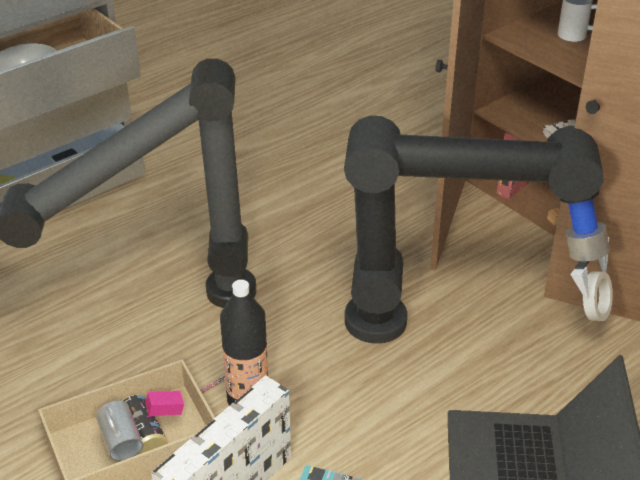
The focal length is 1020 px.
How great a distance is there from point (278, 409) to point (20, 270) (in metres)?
0.881

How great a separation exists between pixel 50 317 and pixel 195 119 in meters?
0.620

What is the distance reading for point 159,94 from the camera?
305.6 cm

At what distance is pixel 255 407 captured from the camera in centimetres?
183.6

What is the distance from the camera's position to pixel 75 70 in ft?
7.724

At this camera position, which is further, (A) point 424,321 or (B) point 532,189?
(B) point 532,189

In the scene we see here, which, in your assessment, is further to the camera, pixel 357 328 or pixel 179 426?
pixel 357 328

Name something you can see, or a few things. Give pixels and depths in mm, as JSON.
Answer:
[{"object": "block", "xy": [164, 403], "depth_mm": 1990}]

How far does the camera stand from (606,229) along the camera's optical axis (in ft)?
6.882

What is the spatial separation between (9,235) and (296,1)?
1832 mm

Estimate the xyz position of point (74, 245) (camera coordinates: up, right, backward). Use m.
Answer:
(-0.013, -0.601, -2.503)

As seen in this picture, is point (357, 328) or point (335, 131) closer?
point (357, 328)

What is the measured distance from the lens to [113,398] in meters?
2.063

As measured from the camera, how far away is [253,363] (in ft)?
6.544

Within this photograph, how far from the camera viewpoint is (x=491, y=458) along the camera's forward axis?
77.82 inches

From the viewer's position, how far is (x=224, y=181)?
212.8cm

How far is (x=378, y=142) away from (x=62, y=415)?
82.2 cm

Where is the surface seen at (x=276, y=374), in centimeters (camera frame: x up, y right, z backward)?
(-28.5, -9.2, -216.6)
